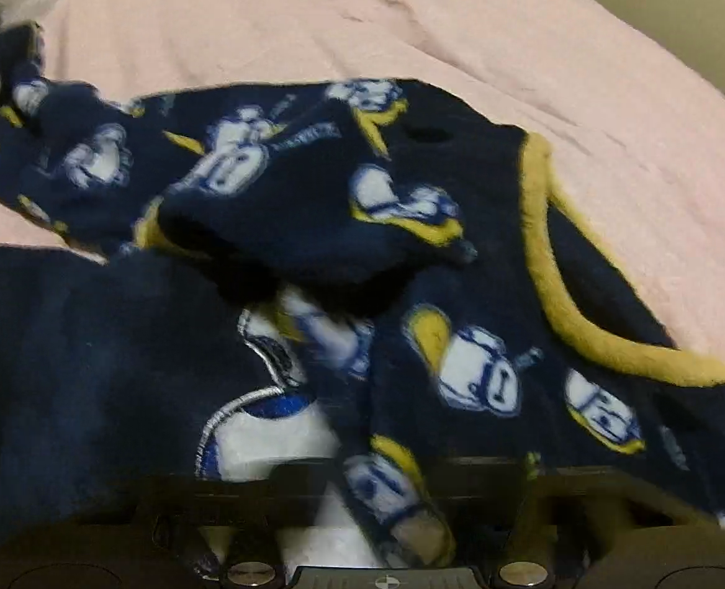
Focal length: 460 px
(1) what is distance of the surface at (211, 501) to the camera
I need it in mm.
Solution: 75
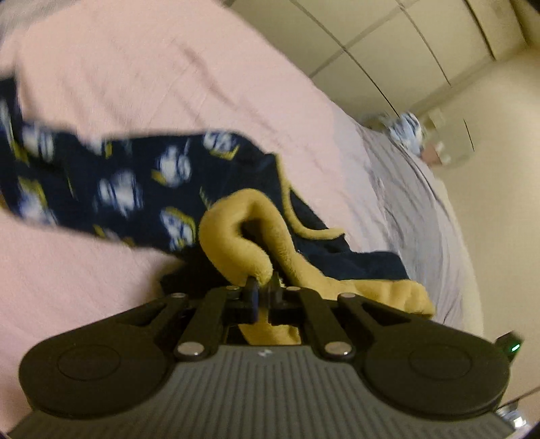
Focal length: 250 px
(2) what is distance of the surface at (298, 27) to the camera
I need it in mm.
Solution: 1444
